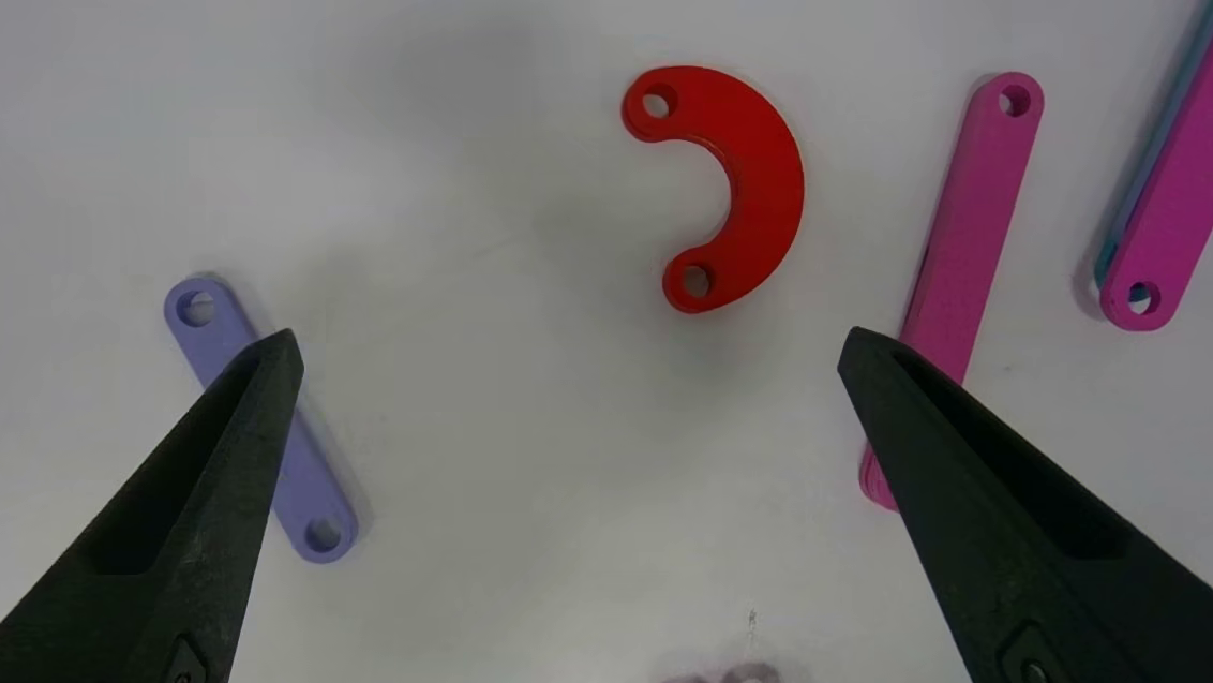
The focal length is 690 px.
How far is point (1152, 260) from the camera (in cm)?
19.3
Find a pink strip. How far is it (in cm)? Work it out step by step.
Position in the image: (960, 268)
Opposite edges: (936, 212), (1006, 232)
Size in pixels = √((1006 − 936)² + (232 − 212)²) = 73 px
Physical size ≈ 2.0 cm
Distance from the camera = focal length × physical size ÷ size in pixels = 690 × 2.0 ÷ 73 = 18.9 cm
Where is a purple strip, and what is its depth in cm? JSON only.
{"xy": [312, 480], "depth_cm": 19.2}
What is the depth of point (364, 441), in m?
0.198
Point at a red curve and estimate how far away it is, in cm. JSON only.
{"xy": [769, 187], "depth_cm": 19.6}
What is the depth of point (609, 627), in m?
0.201
